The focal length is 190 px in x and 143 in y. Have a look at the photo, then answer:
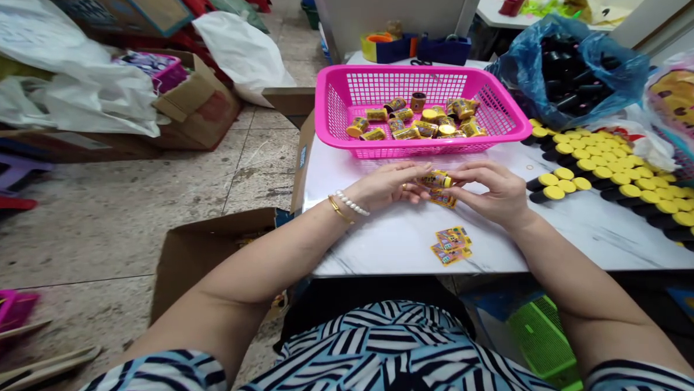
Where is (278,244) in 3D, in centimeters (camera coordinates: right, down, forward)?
(-7.6, 7.7, 26.5)

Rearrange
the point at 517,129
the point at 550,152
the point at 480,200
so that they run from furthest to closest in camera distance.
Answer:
the point at 550,152
the point at 517,129
the point at 480,200

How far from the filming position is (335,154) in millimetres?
379

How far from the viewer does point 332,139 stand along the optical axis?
0.287 m

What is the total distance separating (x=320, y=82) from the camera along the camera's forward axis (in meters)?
0.343

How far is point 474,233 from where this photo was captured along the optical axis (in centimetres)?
26.7

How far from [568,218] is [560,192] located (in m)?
0.082

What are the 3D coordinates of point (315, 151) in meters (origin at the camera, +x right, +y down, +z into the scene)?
(-0.056, -0.112, 0.392)

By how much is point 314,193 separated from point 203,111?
126.6cm

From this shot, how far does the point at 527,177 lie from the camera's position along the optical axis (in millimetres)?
286

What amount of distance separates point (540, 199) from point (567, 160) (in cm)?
14.8

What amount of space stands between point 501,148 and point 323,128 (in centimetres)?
36.4

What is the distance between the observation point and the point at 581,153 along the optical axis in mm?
244

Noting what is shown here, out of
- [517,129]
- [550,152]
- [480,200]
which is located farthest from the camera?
[550,152]

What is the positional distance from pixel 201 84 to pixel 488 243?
1.569 m

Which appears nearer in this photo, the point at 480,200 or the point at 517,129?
the point at 480,200

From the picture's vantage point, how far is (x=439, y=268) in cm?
26.2

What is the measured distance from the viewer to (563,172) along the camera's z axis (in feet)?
0.783

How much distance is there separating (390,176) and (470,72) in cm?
37.9

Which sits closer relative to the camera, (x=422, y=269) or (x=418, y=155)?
(x=422, y=269)

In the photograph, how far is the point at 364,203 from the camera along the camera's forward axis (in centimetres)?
25.2

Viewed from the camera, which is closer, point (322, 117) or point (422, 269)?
point (422, 269)

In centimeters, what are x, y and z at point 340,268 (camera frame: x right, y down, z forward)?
(-0.6, 13.8, 29.4)
